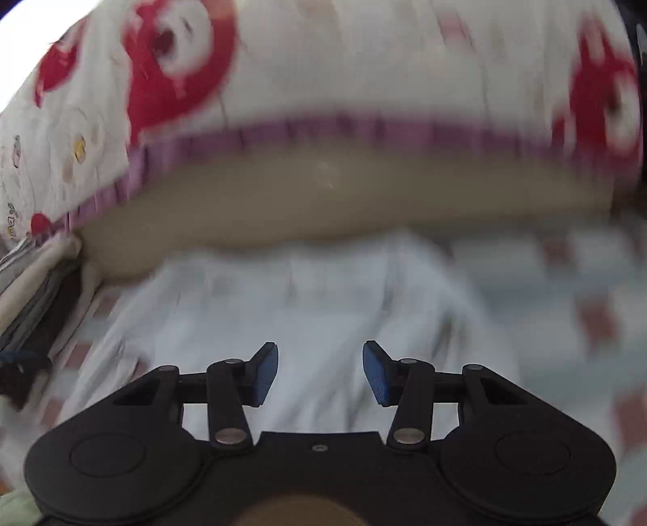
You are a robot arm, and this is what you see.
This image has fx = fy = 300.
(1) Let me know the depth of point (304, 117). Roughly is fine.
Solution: The camera is 32 centimeters from point (304, 117).
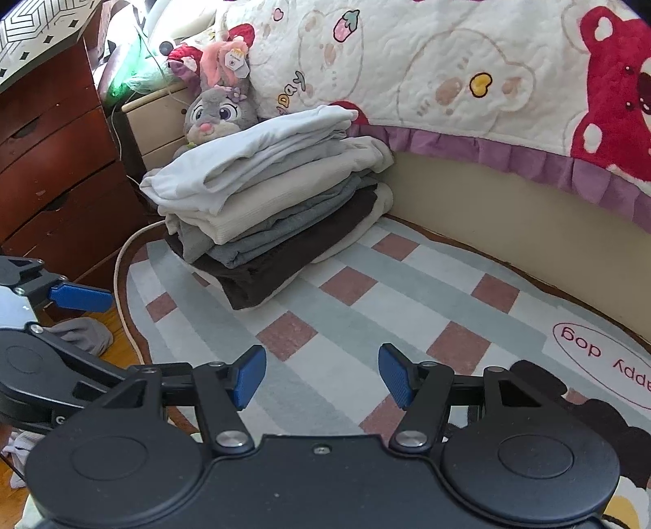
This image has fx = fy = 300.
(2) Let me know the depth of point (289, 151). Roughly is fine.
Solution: The camera is 37 centimeters from point (289, 151).
